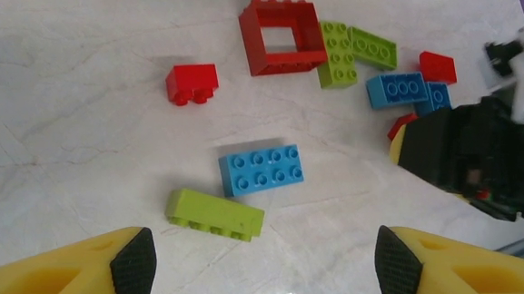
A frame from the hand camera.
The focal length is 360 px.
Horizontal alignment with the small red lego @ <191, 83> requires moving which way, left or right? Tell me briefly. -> Left, no doubt.
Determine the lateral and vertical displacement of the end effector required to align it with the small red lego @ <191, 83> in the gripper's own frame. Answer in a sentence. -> You'd move 5.2 cm left and 2.3 cm down.
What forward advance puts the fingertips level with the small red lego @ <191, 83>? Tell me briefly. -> Estimated 17.3 cm.
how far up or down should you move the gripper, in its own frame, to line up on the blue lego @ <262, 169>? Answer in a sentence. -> It's 9.0 cm down in the gripper's frame.
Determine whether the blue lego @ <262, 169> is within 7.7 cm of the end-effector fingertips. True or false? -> False
